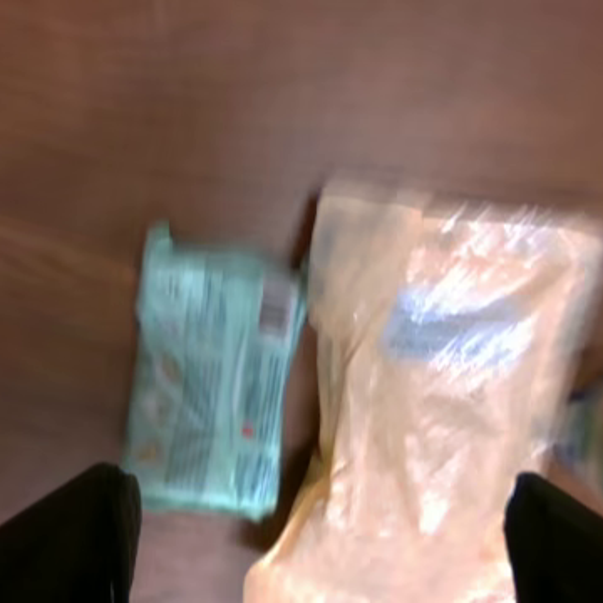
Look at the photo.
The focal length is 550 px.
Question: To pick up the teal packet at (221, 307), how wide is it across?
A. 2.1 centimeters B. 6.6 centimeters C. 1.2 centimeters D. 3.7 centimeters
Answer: B.

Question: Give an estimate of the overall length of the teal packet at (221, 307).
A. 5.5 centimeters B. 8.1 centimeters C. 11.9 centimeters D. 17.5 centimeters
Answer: C.

